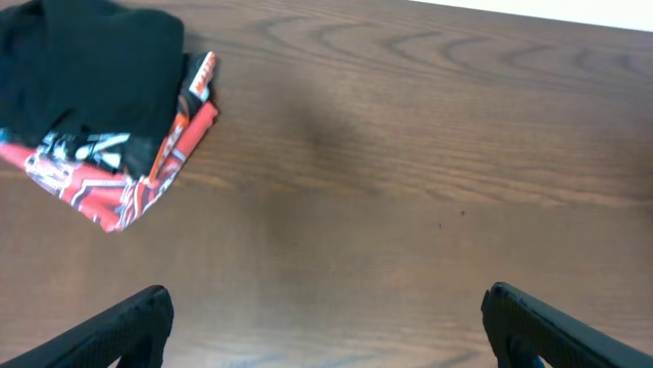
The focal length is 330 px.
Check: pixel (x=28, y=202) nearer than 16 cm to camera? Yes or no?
No

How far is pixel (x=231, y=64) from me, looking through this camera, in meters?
0.462 m

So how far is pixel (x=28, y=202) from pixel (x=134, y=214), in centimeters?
11.9 cm

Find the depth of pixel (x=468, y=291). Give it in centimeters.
39.4 cm

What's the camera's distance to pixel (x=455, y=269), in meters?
0.401 m

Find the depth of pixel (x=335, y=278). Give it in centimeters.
37.9 cm

